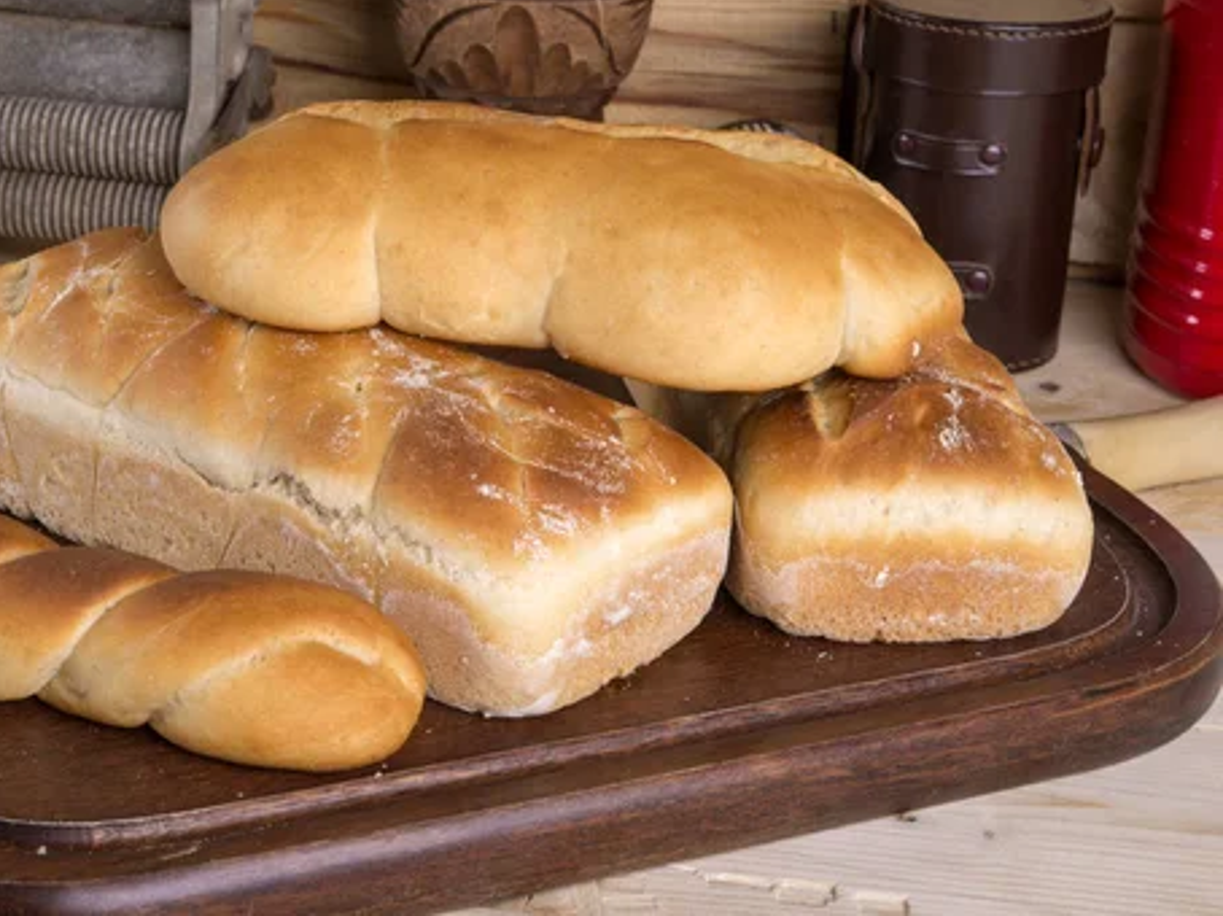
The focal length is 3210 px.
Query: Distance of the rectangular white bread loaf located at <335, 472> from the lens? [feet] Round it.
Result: Somewhere near 4 ft.
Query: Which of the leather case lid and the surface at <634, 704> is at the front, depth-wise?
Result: The surface at <634, 704>, I think.
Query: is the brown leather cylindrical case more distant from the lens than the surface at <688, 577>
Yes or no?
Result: yes
